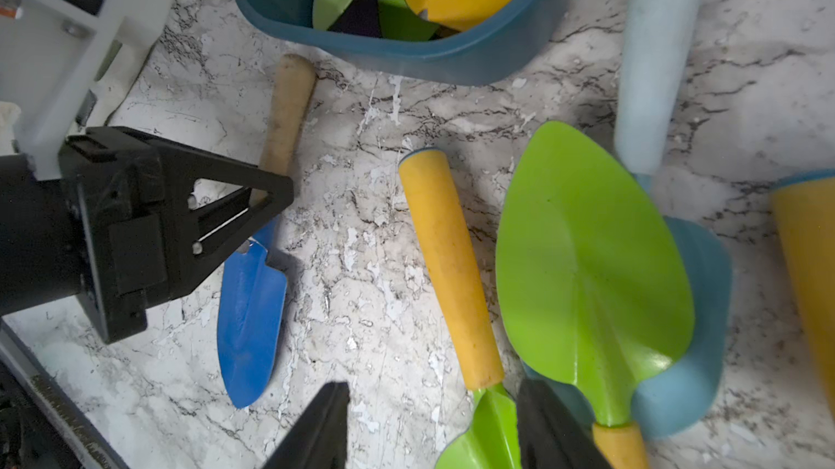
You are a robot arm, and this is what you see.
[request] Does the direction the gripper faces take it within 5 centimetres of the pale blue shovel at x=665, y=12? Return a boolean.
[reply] False
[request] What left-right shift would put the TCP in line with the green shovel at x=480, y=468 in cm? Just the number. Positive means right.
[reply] 2
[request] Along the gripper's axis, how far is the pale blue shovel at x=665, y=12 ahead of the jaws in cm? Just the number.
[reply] 8
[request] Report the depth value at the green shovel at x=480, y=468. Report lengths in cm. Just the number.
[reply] 14
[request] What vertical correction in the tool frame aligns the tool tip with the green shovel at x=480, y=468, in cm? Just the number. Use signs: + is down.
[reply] 7
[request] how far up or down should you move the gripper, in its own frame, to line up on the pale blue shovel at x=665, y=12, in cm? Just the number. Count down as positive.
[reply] -8
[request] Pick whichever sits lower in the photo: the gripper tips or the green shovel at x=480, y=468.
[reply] The green shovel at x=480, y=468
